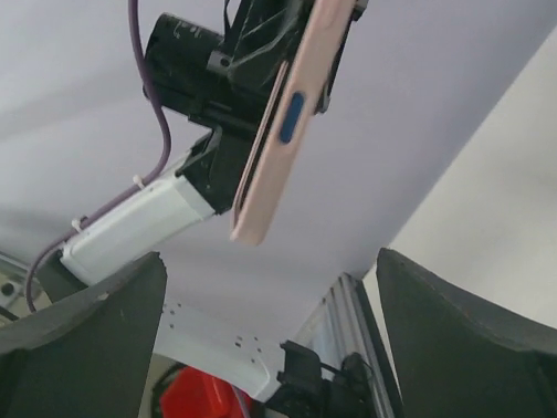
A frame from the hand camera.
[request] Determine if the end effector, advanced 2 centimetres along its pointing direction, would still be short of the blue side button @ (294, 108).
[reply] yep
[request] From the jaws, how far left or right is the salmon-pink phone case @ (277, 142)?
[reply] The left/right gap between the gripper fingers and the salmon-pink phone case @ (277, 142) measures 0.2 centimetres right.
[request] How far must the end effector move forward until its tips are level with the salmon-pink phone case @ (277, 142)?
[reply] Along where the gripper points, the separation between its tips and the salmon-pink phone case @ (277, 142) is 3.3 centimetres.
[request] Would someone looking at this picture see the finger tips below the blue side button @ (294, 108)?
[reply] Yep.
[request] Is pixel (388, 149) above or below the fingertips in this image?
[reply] Pixel (388, 149) appears above the fingertips in the image.
